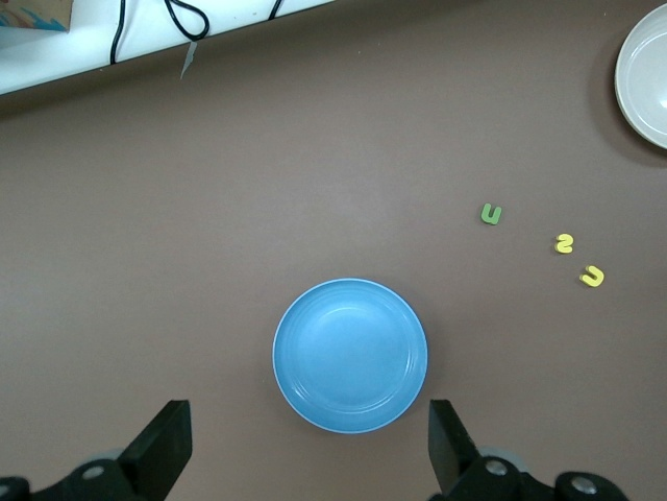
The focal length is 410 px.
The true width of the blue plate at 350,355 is 19.8 centimeters.
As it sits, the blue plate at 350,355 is 1.7 centimeters tall.
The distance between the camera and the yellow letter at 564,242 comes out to 52.6 centimeters.
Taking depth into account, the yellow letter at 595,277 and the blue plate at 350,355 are 33.6 centimeters apart.
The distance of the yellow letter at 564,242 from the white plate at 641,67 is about 24.9 centimeters.
